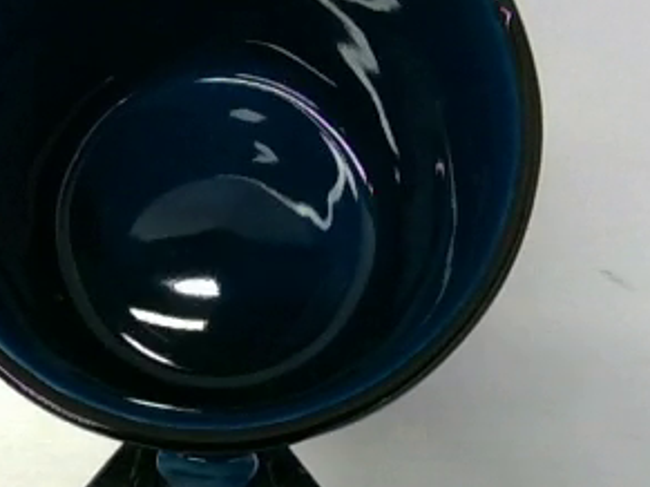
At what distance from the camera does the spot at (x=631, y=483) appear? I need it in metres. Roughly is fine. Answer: 0.28 m.
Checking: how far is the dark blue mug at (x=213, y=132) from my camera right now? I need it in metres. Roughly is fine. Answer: 0.17 m.
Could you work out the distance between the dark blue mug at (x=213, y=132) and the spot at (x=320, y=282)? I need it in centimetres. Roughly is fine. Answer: 4 cm.
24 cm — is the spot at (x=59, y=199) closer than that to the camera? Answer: Yes.
